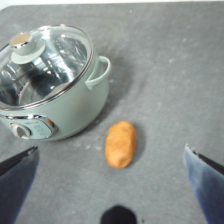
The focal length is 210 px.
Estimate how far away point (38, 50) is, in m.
0.398
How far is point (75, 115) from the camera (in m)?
0.409
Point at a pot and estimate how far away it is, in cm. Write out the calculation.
Position in the image: (63, 109)
Edge pixels: (2, 123), (92, 44)
Size in pixels = sqrt((92 - 2)^2 + (123 - 44)^2) = 120 px
Actual size: about 23.4 cm
Depth = focal length * actual size / size in pixels = 210 * 23.4 / 120 = 41.0 cm
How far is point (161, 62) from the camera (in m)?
0.539
